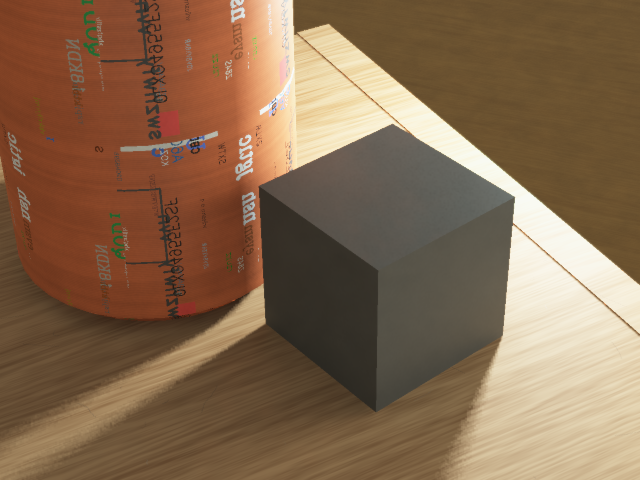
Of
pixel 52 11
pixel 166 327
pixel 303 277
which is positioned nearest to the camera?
pixel 52 11

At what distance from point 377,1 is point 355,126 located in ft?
11.145

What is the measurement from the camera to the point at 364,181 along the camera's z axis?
1.218ft

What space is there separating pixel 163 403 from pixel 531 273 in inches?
4.83

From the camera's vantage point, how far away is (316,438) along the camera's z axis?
14.23 inches

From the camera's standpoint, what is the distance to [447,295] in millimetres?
365

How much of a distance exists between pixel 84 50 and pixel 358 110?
6.77 inches

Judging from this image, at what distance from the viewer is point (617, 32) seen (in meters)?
3.654

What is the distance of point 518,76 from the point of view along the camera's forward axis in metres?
3.472

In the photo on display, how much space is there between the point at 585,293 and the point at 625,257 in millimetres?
2513

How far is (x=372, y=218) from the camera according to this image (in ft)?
1.172

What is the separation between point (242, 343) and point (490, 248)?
0.079 meters

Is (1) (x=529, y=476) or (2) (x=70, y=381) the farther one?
(2) (x=70, y=381)

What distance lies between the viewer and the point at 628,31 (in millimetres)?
3658

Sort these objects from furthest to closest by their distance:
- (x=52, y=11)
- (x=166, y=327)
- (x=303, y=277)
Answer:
(x=166, y=327) → (x=303, y=277) → (x=52, y=11)

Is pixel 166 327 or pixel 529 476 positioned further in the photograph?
pixel 166 327

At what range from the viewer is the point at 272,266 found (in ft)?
1.254

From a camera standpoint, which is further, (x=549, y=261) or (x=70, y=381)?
(x=549, y=261)

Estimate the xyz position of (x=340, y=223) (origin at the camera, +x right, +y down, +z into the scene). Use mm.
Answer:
(5, -4, 356)

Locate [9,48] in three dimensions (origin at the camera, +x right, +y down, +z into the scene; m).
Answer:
(-0.081, -0.050, 0.352)

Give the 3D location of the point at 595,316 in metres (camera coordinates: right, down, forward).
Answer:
(0.082, 0.023, 0.400)

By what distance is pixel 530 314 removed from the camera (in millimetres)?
402

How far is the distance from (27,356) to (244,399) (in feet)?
0.218
